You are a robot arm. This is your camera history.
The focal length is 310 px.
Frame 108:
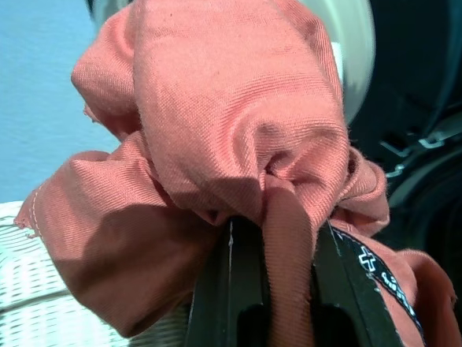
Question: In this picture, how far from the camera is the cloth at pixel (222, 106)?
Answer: 9.0cm

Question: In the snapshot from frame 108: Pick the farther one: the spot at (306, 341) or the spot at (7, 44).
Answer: the spot at (7, 44)

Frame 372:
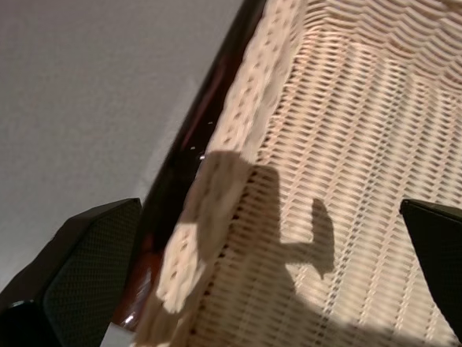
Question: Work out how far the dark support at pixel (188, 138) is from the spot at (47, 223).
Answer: 42.6cm

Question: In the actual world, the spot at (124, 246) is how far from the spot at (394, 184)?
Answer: 18.9cm

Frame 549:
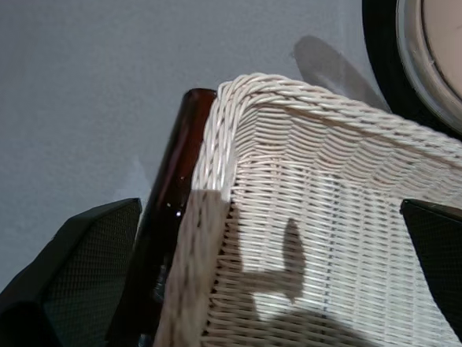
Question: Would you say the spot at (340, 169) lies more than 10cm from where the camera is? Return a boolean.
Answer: true

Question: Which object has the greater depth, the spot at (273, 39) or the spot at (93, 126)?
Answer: the spot at (273, 39)

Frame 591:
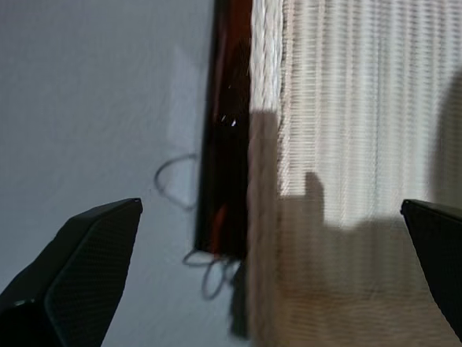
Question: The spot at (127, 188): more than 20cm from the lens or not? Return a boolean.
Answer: true

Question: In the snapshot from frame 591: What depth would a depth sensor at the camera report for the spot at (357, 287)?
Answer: 24.0cm

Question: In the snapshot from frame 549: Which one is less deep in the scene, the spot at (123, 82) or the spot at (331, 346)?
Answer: the spot at (331, 346)

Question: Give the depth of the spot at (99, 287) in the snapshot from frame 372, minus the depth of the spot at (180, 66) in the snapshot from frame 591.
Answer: -50.1cm

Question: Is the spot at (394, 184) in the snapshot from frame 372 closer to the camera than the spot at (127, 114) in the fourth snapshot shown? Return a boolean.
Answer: true

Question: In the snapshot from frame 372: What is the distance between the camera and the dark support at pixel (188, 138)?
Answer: 20.0cm

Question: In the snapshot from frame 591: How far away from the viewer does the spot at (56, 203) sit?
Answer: 57.8cm

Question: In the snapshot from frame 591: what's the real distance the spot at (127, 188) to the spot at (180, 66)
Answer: 24.8cm

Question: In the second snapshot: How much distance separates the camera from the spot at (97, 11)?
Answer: 59.1cm

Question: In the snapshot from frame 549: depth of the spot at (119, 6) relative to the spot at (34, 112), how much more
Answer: 9.5cm

